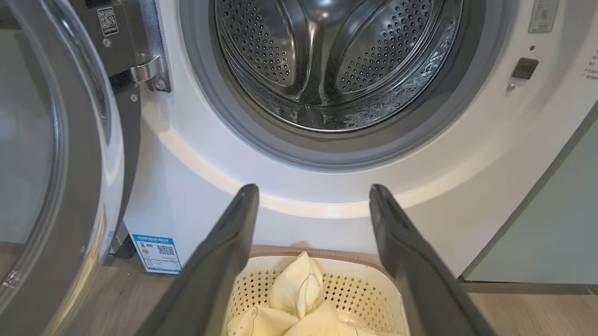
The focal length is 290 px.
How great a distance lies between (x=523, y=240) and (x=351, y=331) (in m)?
0.31

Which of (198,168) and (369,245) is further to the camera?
(369,245)

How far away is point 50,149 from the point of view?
0.22 m

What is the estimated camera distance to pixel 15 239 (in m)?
0.22

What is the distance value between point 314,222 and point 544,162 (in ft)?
1.05

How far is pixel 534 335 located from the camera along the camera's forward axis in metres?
0.55

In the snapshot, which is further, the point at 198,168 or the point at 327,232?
the point at 327,232

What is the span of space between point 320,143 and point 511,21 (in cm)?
24.8

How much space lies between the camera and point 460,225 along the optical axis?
1.395 feet

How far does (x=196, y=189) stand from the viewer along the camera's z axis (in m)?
0.40

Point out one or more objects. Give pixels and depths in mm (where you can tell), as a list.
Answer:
- clothes (304, 333): 403 mm
- drum (340, 36)

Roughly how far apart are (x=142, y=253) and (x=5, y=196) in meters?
0.34

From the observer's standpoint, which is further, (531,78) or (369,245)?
(369,245)

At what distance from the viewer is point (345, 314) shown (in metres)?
0.49

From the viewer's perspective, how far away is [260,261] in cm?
47.0

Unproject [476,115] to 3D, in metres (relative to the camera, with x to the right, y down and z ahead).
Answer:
(0.209, -0.061, 0.321)

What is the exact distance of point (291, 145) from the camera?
370 millimetres

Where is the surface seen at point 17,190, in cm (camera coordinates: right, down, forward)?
(-21.0, 1.7, 21.5)
